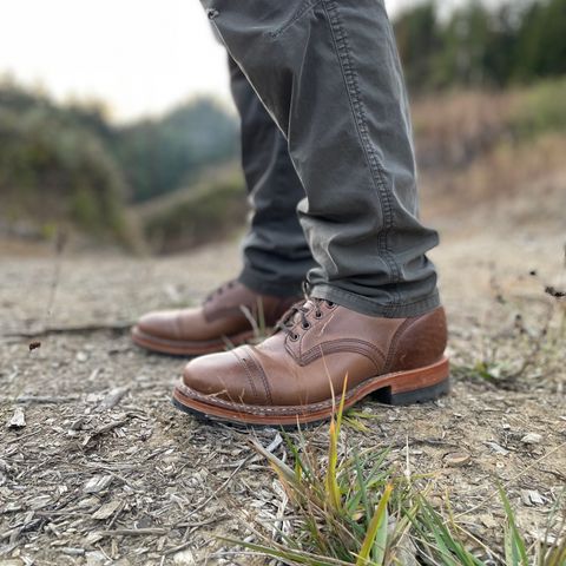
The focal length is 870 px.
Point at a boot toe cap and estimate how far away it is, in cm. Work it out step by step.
Pixel: (224, 377)
Edges: (185, 367), (262, 388)
Size in pixels = sqrt((262 - 185)^2 + (388 - 367)^2) = 80 px
Actual size ≈ 8.4 cm
Depth = focal length * actual size / size in pixels = 870 * 8.4 / 80 = 91.3 cm
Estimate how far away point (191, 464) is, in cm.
87.9
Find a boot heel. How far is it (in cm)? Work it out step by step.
Pixel: (415, 384)
Edges: (375, 395), (449, 375)
Size in pixels = sqrt((449 - 375)^2 + (395 - 375)^2) = 77 px
Actual size ≈ 8.7 cm
Depth = focal length * actual size / size in pixels = 870 * 8.7 / 77 = 98.3 cm
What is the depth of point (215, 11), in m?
0.915
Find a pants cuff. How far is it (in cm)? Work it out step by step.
Pixel: (376, 307)
Edges: (310, 294), (439, 305)
Size in pixels = sqrt((439 - 310)^2 + (305 - 294)^2) = 129 px
Actual size ≈ 14.3 cm
Depth = focal length * actual size / size in pixels = 870 * 14.3 / 129 = 96.4 cm
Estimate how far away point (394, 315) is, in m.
0.966
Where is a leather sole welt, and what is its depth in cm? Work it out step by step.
Pixel: (324, 409)
Edges: (181, 409), (447, 383)
Size in pixels = sqrt((447 - 181)^2 + (409 - 383)^2) = 267 px
Actual size ≈ 29.1 cm
Depth = focal length * actual size / size in pixels = 870 * 29.1 / 267 = 94.8 cm
